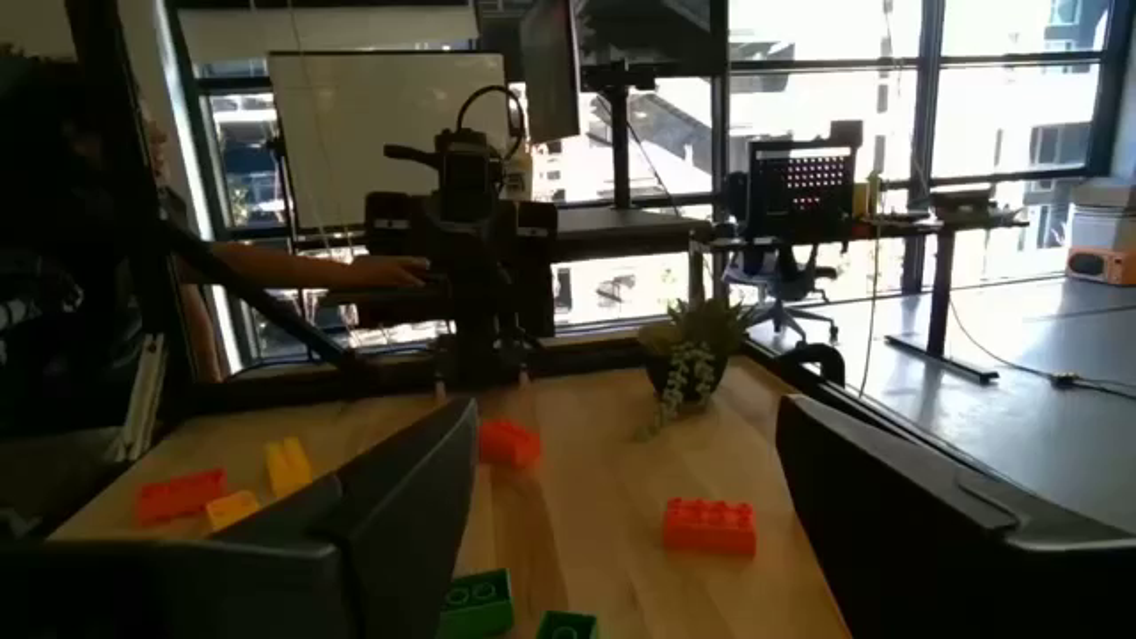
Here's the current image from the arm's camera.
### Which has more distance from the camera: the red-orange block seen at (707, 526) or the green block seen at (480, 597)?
The red-orange block

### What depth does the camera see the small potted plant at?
635 mm

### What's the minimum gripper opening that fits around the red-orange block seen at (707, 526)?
34 mm

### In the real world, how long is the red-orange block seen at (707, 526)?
63 mm

